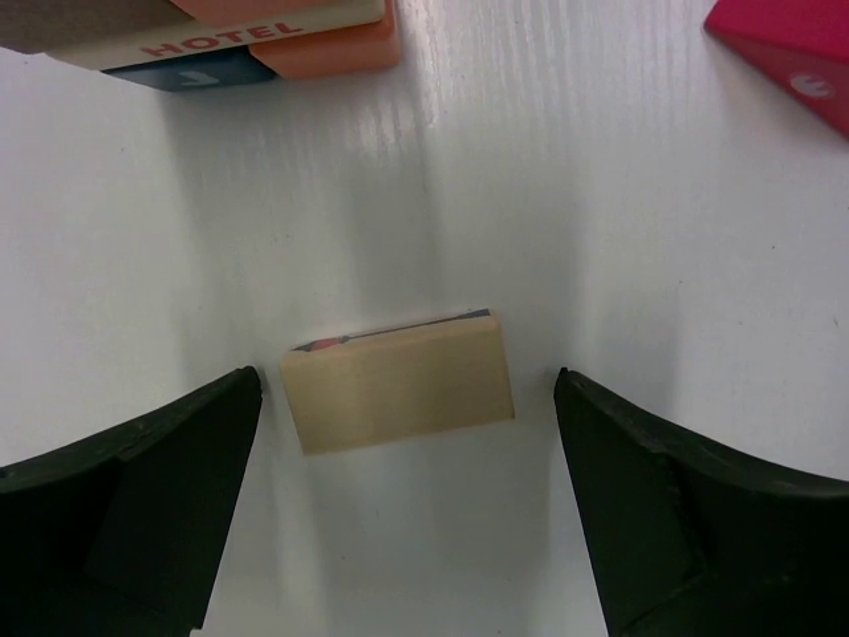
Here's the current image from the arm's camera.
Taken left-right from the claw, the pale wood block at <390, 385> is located 0.4 centimetres left.
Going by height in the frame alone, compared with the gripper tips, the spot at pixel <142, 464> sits lower.
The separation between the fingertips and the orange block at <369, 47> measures 8.6 centimetres.
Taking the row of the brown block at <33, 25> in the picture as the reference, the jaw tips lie below it.
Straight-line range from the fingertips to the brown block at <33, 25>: 10.9 centimetres.
